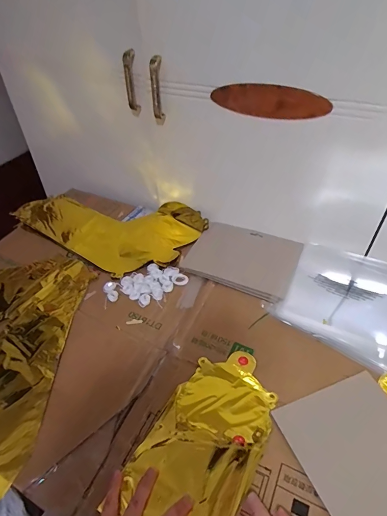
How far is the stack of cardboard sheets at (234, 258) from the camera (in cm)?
67.2
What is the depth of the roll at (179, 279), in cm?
63.3
